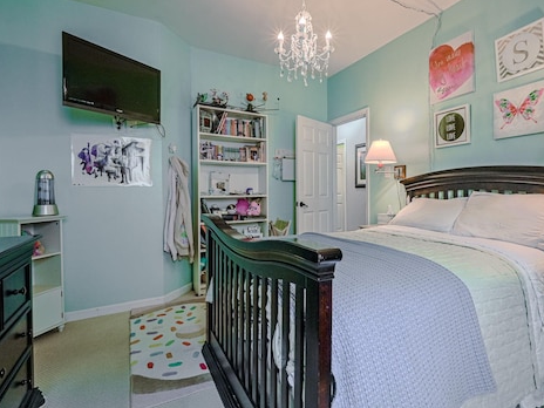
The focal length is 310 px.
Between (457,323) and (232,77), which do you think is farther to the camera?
(232,77)

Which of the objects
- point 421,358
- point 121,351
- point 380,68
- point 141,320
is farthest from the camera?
point 380,68

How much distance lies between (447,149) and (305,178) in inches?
74.0

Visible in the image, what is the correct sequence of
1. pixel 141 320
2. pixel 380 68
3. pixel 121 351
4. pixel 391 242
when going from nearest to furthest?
pixel 391 242 → pixel 121 351 → pixel 141 320 → pixel 380 68

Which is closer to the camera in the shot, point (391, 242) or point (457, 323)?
point (457, 323)

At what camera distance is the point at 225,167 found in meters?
3.98

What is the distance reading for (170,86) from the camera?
3438mm

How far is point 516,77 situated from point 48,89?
389 cm

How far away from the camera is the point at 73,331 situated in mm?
2794

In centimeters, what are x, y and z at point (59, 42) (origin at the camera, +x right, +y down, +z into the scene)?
(-183, -142, 290)

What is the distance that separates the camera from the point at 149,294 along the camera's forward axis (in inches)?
130

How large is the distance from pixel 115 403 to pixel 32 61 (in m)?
2.75

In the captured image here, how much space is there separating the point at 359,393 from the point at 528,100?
7.99 ft

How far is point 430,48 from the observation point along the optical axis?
111 inches

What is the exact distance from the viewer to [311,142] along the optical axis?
4.20 meters

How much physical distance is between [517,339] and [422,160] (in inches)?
82.0

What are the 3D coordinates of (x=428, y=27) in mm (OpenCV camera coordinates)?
(1588, -1785, 2825)

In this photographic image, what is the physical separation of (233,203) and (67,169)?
1.74m

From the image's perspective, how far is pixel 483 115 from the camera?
94.0 inches

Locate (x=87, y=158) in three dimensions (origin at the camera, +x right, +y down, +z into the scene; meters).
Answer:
(-1.66, -0.43, 3.06)

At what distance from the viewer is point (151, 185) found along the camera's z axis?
331cm

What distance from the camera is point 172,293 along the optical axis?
3483 mm

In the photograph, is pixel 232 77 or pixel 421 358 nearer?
pixel 421 358
